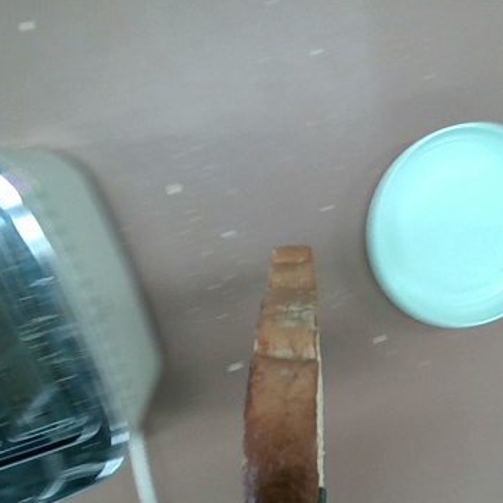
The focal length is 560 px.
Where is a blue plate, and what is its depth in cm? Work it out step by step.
Pixel: (466, 232)
Edges: (466, 124), (466, 326)
Span in the image = 326 - 124 = 202 px
True span ≈ 19.8 cm
Distance from the camera = focal length × true span / span in the image = 560 × 19.8 / 202 = 54.9 cm
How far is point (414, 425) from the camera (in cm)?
61.4
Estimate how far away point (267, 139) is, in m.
0.518
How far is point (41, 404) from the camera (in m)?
0.379
